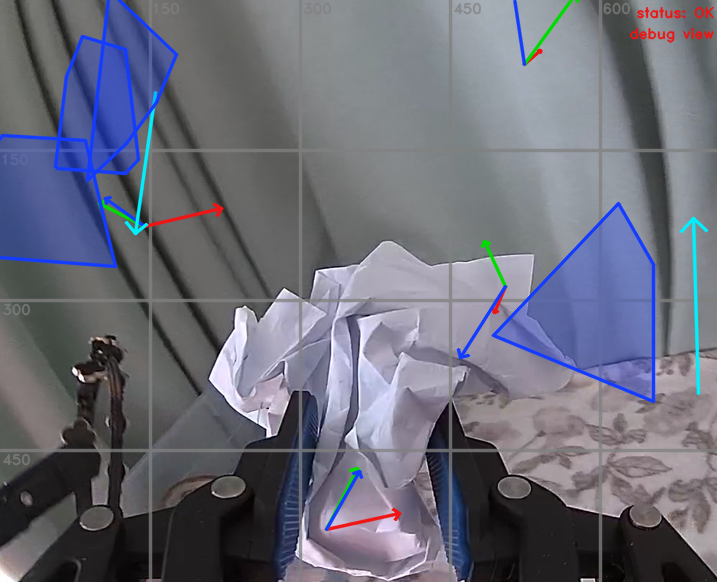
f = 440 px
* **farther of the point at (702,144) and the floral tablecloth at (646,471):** the floral tablecloth at (646,471)
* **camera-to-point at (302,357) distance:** 11.5cm
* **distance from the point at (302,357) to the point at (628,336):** 37.7cm
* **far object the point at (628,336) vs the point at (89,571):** the point at (628,336)
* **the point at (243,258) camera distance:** 49.6cm
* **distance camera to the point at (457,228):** 36.8cm
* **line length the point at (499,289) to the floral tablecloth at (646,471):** 31.4cm
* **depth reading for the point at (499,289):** 11.9cm
